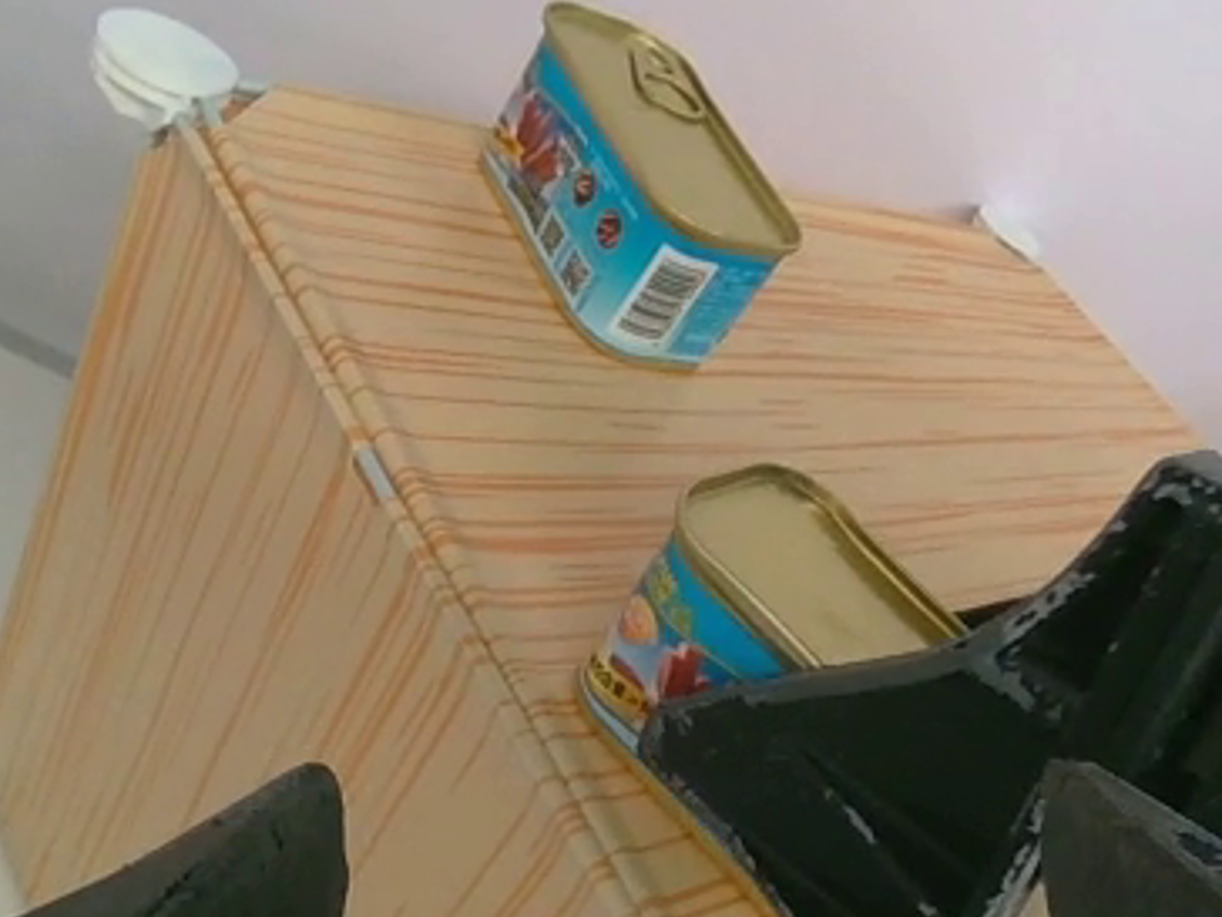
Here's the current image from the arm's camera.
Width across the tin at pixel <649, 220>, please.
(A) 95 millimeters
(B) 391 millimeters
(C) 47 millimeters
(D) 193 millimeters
A
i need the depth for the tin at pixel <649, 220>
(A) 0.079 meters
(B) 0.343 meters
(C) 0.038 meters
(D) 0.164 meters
B
